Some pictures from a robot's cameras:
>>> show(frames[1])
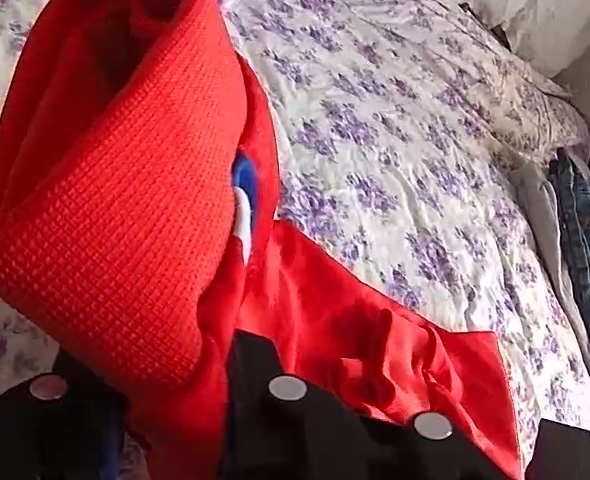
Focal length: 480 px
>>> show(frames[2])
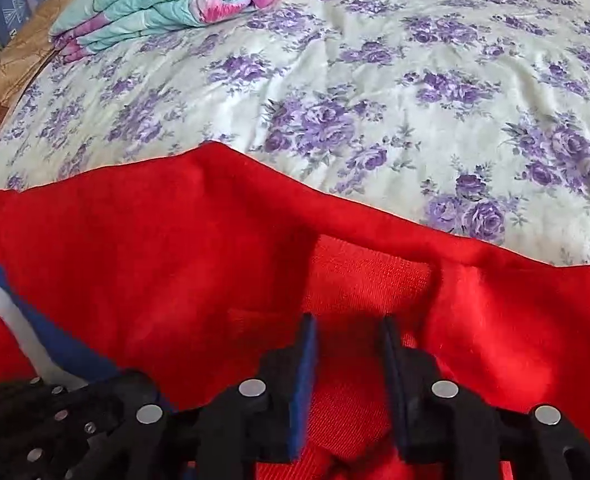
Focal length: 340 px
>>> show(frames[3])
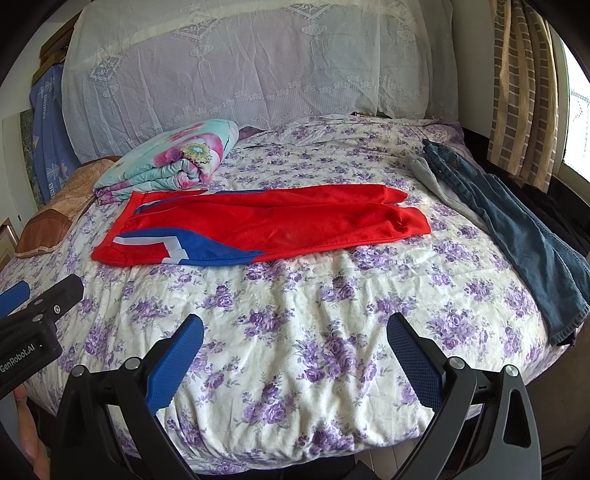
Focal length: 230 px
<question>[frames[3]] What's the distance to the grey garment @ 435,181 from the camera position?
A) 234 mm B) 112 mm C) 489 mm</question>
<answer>C) 489 mm</answer>
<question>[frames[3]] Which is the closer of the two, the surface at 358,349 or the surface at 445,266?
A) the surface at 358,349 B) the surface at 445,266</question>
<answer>A) the surface at 358,349</answer>
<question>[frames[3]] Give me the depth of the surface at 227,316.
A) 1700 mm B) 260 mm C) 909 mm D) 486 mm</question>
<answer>B) 260 mm</answer>
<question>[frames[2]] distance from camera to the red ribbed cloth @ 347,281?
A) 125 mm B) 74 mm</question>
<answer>A) 125 mm</answer>
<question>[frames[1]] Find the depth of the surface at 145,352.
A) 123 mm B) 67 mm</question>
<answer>B) 67 mm</answer>
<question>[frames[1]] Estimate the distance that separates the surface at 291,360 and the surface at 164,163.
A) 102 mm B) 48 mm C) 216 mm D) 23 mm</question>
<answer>C) 216 mm</answer>
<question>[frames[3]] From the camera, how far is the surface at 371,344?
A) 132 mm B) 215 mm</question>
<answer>B) 215 mm</answer>
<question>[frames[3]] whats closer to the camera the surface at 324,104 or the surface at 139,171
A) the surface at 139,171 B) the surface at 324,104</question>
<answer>A) the surface at 139,171</answer>
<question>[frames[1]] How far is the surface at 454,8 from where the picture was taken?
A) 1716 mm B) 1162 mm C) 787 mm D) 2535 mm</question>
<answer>C) 787 mm</answer>
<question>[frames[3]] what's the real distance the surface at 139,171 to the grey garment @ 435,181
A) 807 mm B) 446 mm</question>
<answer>A) 807 mm</answer>
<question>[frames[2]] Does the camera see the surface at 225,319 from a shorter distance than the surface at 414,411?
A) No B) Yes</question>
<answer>A) No</answer>
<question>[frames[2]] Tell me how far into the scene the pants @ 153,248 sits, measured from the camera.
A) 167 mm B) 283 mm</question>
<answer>A) 167 mm</answer>
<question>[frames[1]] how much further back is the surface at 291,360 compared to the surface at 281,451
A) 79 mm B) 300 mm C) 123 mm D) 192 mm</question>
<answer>D) 192 mm</answer>
